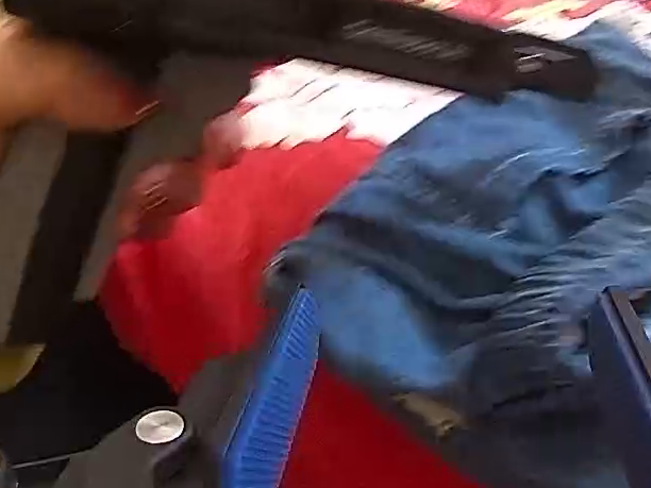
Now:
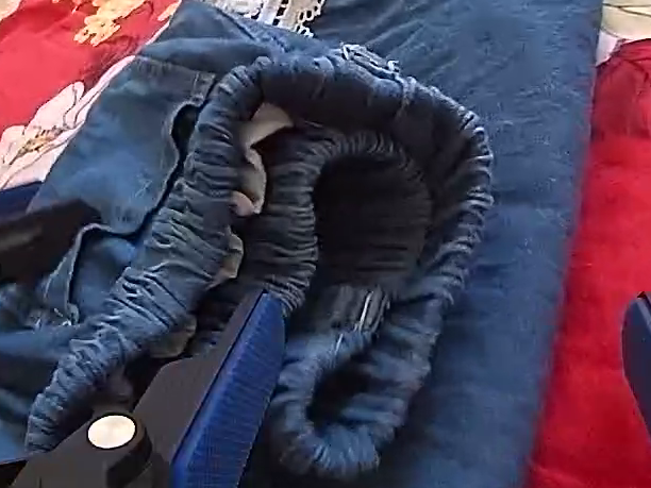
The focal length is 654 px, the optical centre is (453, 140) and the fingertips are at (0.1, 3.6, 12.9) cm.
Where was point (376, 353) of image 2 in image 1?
out of view
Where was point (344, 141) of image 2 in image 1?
out of view
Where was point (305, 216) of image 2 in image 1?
out of view
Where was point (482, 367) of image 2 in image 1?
out of view
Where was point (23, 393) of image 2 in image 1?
[451, 287]
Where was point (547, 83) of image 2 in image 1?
out of view
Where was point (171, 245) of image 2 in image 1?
out of view
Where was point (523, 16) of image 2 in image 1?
out of view
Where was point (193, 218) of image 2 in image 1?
out of view
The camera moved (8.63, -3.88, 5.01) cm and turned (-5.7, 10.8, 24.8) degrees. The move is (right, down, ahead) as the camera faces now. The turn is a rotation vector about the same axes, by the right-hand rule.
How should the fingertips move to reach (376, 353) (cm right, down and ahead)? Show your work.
Same point in image 1: out of view, so can't triangulate
Depth by eye ≈ 12.6 cm
Right of the camera ≈ -1.6 cm
Down from the camera ≈ 4.3 cm
From the fingertips = (right, down, depth) − fingertips = (-1.6, 4.3, 12.6) − (0.1, 3.6, 12.9) = (-1.7, 0.7, -0.3) cm
Would the fingertips close on that exact spot? yes
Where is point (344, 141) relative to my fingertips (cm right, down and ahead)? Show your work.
Same point in image 1: out of view, so can't triangulate
Depth by eye ≈ 13.7 cm
Right of the camera = (x − centre x) × depth ÷ focal length = (344 − 453) × 13.7 ÷ 654 = -2.3 cm
Down from the camera = (y − centre y) × depth ÷ focal length = (141 − 140) × 13.7 ÷ 654 = 0.0 cm
From the fingertips = (right, down, depth) − fingertips = (-2.3, 0.0, 13.7) − (0.1, 3.6, 12.9) = (-2.4, -3.6, 0.8) cm
Would the fingertips close on that exact spot? no
